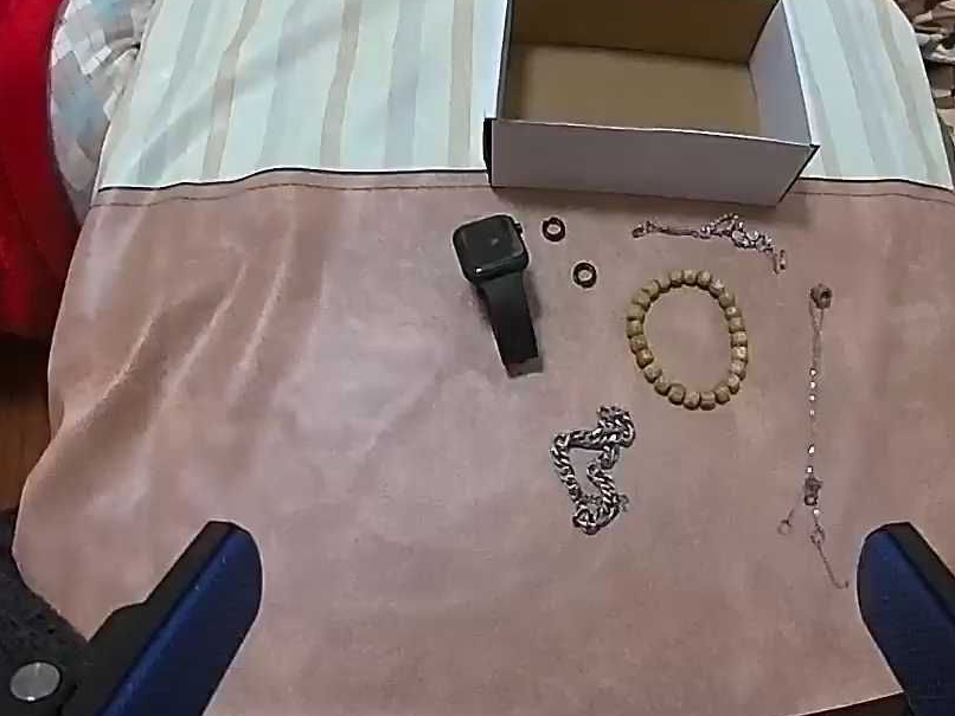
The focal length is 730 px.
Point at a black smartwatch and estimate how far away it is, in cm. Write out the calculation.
Pixel: (492, 256)
Edges: (481, 218), (528, 361)
Span in pixels = √((528 - 481)² + (361 - 218)²) = 151 px
Physical span ≈ 7.7 cm
Distance from the camera = focal length × physical span / span in pixels = 730 × 7.7 / 151 = 37.2 cm
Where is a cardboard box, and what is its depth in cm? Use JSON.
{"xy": [638, 85], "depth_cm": 45.6}
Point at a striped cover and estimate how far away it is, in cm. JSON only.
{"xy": [341, 47], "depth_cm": 44.9}
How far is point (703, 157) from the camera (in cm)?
38.6
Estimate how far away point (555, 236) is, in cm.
41.2
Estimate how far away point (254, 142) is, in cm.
41.9
